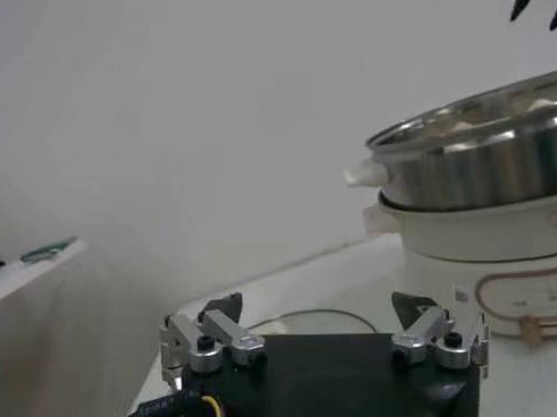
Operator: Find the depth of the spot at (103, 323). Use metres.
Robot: About 0.801 metres from the camera.
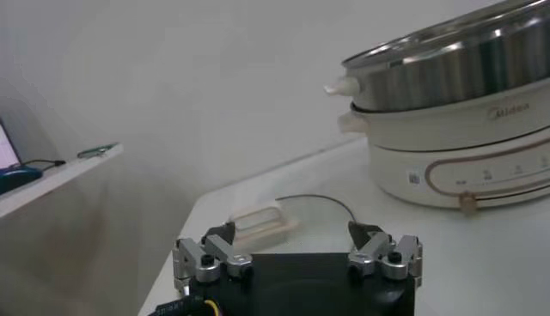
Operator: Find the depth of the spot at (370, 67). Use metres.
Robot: About 0.363 metres from the camera.
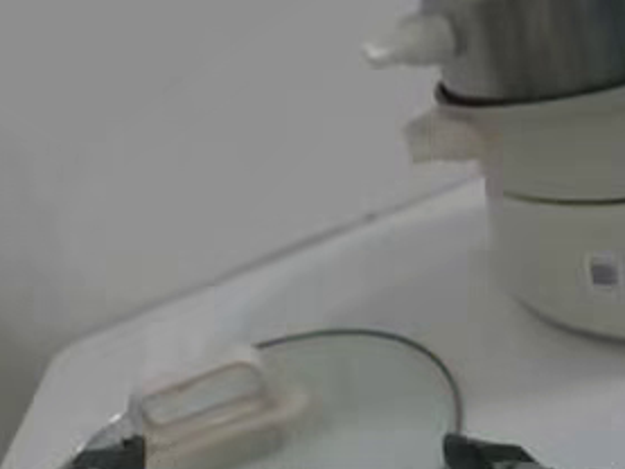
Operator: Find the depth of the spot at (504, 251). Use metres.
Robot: About 0.479 metres from the camera.
